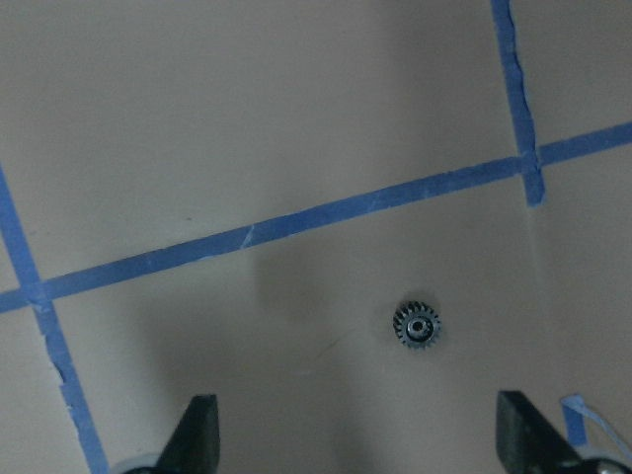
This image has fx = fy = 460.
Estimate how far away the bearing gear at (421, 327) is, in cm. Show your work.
Real span ≈ 2.3 cm
Edges: (395, 314), (437, 335)
Apparent span = √((437 - 395)² + (335 - 314)²) = 47 px
Depth = focal length · real span / apparent span = 460 · 2.3 / 47 = 22.5 cm
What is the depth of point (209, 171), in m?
0.214
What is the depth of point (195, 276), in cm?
22.1
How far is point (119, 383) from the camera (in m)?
0.226
